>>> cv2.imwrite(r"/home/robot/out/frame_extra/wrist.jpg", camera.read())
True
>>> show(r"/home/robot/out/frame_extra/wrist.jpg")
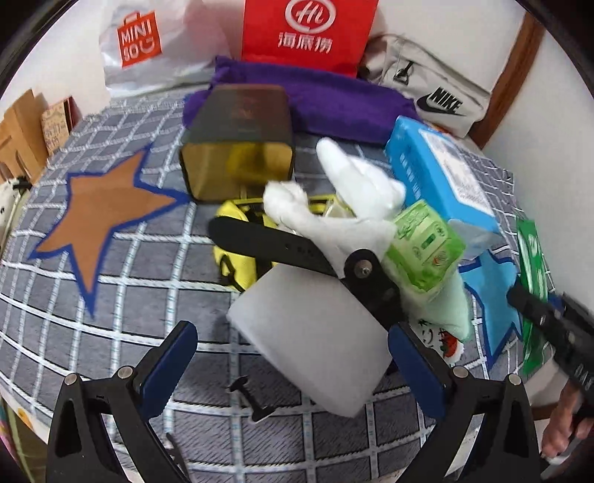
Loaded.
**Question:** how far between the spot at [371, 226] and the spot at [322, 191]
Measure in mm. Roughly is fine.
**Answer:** 90 mm

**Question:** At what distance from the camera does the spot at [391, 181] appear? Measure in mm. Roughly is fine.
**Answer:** 145 mm

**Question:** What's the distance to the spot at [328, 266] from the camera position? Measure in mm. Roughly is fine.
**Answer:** 114 mm

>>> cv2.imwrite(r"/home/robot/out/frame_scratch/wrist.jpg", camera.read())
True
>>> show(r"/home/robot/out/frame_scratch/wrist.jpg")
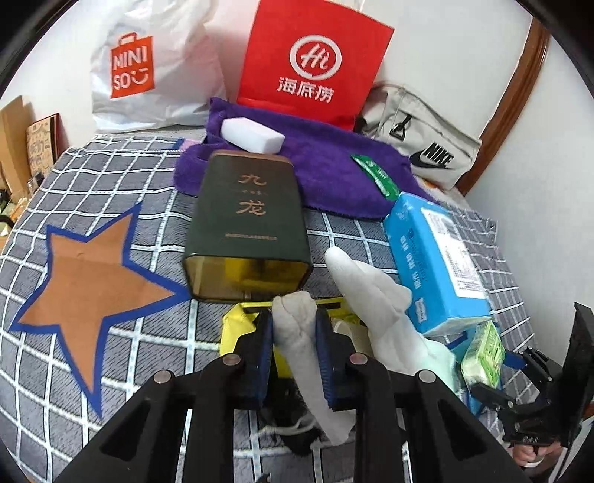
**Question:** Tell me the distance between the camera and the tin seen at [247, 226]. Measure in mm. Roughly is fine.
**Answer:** 136 mm

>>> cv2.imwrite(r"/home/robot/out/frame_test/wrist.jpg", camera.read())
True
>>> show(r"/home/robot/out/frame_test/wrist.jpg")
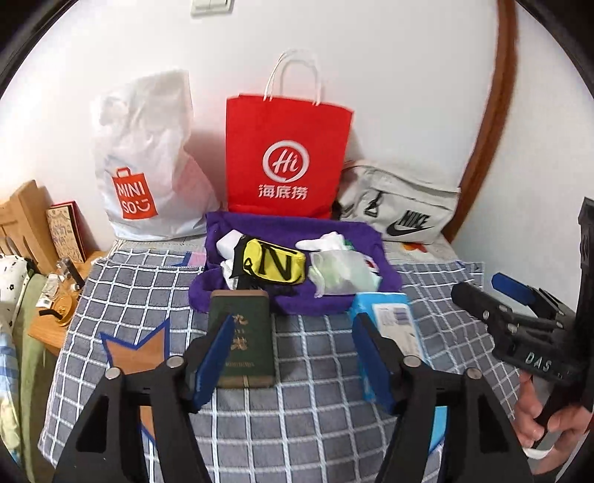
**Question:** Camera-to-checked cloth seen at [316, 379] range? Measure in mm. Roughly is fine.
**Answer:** 278 mm

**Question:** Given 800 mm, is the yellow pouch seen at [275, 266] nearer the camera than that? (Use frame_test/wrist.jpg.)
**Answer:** Yes

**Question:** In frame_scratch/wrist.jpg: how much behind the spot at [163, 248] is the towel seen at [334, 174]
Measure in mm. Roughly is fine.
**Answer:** 134 mm

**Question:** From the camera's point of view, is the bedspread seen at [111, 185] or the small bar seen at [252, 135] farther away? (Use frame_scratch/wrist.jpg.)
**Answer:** The small bar

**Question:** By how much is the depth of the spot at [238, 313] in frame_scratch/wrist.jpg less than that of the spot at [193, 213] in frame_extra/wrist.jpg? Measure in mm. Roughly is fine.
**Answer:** 28 mm

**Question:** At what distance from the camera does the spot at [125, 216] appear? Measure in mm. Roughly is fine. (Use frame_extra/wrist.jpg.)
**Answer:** 156 mm

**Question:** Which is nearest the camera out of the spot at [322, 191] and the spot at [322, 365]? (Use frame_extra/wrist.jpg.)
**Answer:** The spot at [322, 365]

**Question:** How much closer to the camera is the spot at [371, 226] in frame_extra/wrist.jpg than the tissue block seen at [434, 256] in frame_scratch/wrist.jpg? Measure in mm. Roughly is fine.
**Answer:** 65 mm

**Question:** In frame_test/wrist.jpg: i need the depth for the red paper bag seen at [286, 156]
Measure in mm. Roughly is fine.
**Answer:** 390 mm

